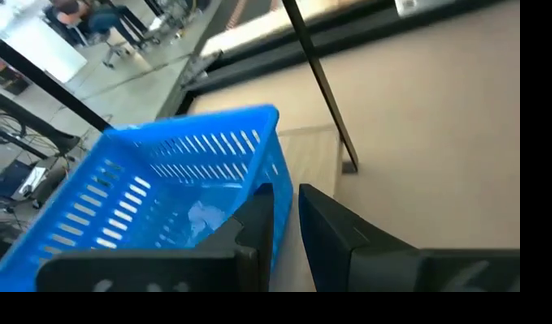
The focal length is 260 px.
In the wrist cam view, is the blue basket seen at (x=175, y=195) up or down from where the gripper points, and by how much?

In the eye-in-hand camera, the up/down gap between the gripper's aim and the blue basket seen at (x=175, y=195) is 5.8 centimeters down.

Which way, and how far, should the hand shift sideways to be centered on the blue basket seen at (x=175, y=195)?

The off-center distance of the blue basket seen at (x=175, y=195) from the gripper centerline is 8.4 centimeters left.

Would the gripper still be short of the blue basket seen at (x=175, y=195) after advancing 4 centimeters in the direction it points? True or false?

True.

